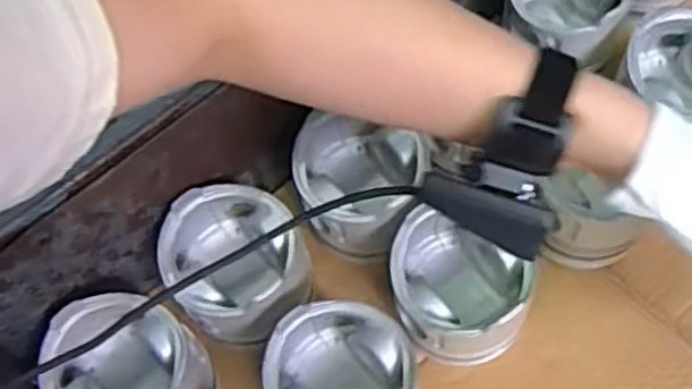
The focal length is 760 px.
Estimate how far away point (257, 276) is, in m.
0.540
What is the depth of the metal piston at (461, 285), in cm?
57.1
